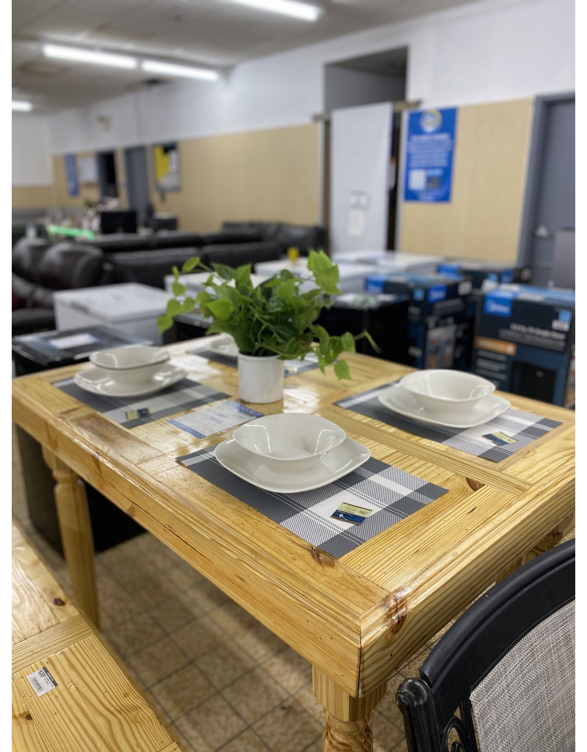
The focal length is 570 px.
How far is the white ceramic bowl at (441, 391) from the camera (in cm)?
134.6
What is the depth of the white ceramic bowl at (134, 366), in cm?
152.1
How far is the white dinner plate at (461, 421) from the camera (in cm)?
130.3
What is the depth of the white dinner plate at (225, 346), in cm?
183.6
